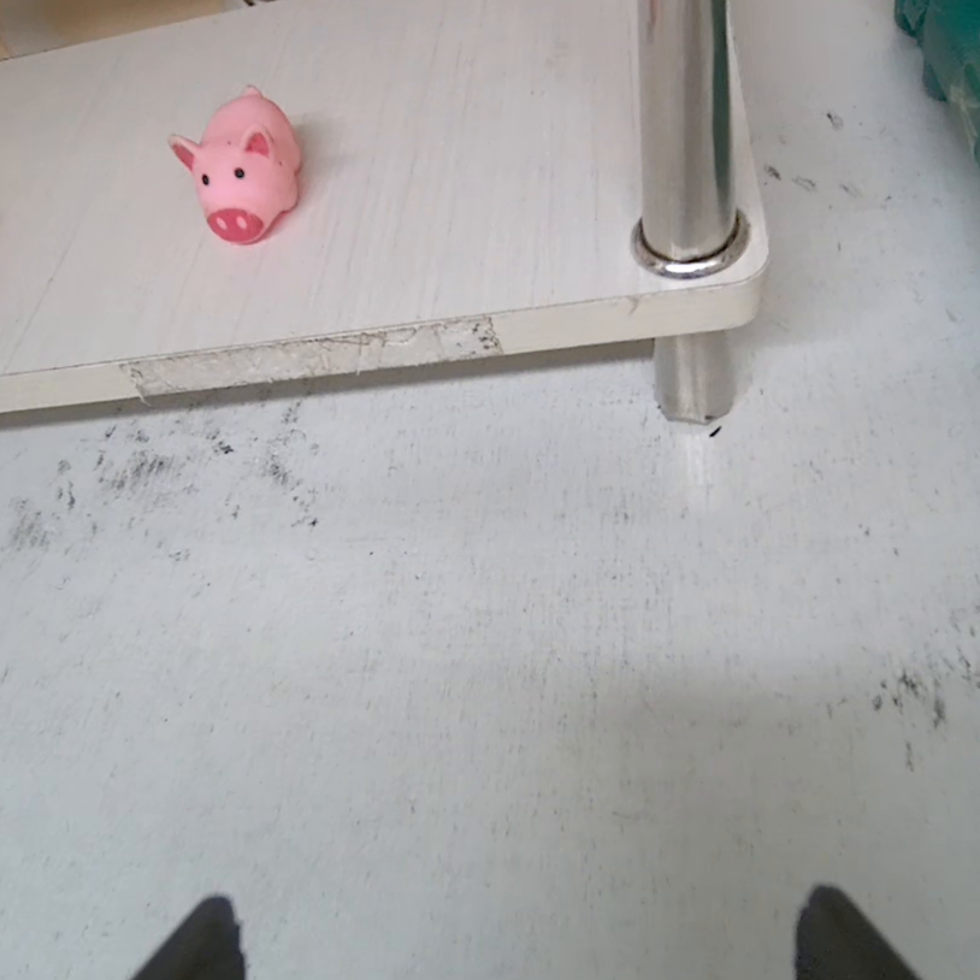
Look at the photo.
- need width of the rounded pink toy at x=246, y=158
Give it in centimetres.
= 3.6
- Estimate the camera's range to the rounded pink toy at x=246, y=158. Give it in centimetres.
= 26.3
